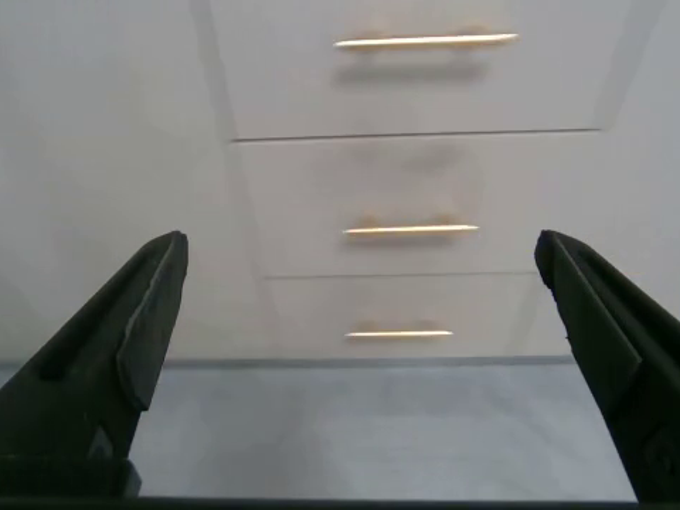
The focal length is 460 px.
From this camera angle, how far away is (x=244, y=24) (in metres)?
0.401

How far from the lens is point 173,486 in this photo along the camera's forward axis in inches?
29.14

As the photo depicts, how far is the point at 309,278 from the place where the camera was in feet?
2.069

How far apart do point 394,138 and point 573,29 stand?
18.3 cm

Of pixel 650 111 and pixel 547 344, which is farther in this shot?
pixel 547 344

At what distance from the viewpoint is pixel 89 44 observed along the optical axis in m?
0.409

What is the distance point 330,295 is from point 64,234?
13.89 inches

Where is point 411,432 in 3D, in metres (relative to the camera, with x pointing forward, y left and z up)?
(0.761, -0.117, -0.292)

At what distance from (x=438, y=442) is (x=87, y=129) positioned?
666 millimetres

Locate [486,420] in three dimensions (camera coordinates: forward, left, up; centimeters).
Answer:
(77.0, -24.3, -27.4)

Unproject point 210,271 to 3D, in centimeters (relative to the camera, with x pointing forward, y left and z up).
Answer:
(62.1, 17.5, -2.2)

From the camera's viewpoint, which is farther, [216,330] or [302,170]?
[216,330]

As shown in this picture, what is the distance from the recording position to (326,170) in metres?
0.508

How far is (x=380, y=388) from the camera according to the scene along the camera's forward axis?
0.814 meters

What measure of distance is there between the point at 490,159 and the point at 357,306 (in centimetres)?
28.3

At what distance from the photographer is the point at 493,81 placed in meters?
0.441

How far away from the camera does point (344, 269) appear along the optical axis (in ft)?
2.032

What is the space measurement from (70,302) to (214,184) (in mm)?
326

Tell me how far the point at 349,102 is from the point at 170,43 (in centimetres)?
17.2

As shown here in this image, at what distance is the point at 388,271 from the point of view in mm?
622
